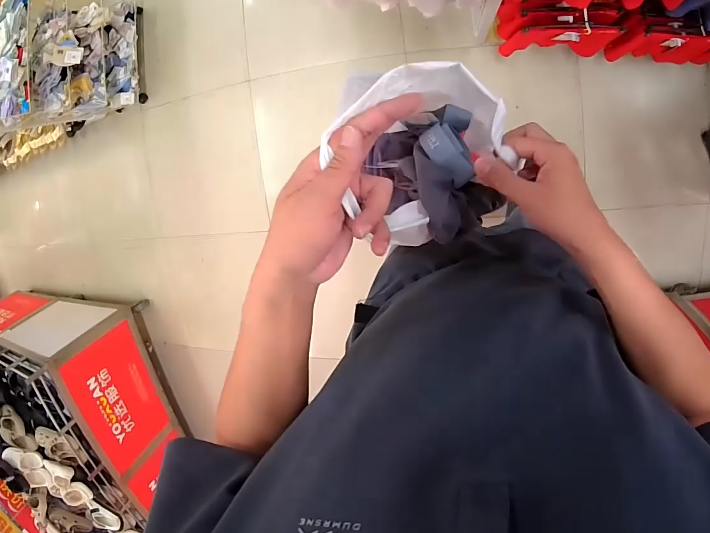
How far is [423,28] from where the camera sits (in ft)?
3.585

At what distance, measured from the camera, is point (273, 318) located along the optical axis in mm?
306

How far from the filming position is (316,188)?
25.7cm

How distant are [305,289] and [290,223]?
6.6cm

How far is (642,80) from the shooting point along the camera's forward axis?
0.963 meters

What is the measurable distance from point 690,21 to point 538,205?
0.922 meters

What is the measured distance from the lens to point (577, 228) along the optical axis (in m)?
0.281

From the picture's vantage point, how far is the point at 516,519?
0.152 metres

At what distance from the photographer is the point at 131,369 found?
5.413 ft

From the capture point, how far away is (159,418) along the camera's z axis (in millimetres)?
1765

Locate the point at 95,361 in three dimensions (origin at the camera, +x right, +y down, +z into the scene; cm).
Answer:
(-121.1, 47.3, 151.2)

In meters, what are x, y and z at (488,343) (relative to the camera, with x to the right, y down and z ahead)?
(0.097, 0.057, 0.273)

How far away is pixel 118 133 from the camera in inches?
63.28

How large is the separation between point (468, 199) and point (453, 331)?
0.526 feet

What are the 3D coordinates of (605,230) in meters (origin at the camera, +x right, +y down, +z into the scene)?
(0.206, -0.025, 0.276)

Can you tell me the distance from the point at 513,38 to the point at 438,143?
2.280 feet
